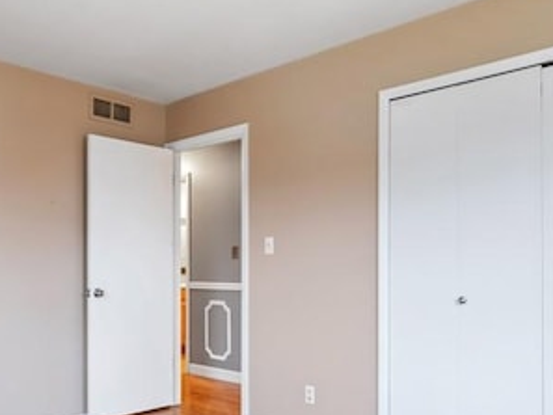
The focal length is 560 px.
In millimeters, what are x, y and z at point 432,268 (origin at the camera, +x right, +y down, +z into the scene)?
(812, 339, 3081)

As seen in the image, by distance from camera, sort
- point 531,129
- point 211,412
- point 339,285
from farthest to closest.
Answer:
point 211,412, point 339,285, point 531,129

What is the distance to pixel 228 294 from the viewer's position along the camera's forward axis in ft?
17.9

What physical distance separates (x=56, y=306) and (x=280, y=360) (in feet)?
5.22

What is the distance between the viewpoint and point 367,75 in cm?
344

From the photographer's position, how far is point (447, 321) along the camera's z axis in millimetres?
3019

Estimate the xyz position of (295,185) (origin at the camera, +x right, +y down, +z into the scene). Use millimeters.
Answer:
(104, -133, 3689)

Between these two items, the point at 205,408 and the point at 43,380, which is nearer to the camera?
the point at 43,380

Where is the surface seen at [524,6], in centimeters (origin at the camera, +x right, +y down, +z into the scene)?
(115, -94, 294)

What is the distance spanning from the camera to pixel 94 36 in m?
3.23

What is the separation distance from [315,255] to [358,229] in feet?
1.10

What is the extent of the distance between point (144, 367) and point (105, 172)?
1507mm

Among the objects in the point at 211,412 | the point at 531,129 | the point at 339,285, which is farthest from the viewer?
the point at 211,412

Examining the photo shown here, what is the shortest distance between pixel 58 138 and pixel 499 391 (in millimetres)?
3132

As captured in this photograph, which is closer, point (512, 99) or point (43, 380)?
point (512, 99)

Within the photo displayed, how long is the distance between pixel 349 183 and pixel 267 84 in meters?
0.98

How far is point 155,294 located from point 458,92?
2.54 m

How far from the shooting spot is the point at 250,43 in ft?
11.4

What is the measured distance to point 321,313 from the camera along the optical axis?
3.48 meters

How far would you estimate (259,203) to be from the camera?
387 cm

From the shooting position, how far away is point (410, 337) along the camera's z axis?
3128 millimetres

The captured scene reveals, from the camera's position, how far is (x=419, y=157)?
3188 mm
